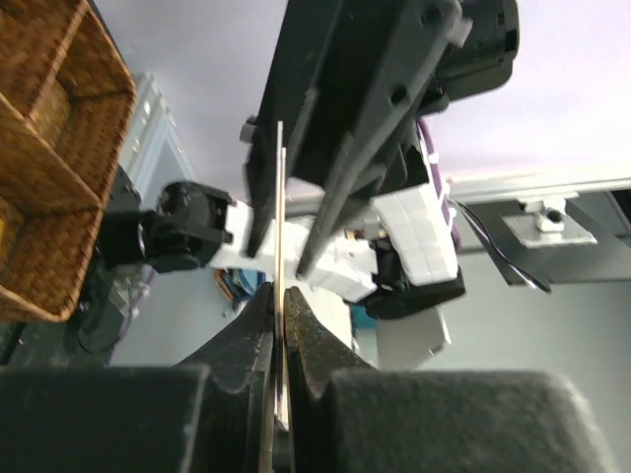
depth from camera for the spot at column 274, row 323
10.6 cm

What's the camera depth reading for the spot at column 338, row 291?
50.6 cm

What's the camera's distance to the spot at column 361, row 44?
17.9 cm

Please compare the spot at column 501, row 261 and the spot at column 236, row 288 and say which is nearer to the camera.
the spot at column 501, row 261

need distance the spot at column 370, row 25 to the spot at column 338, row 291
36.2 cm

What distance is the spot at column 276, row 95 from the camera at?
17.0 cm

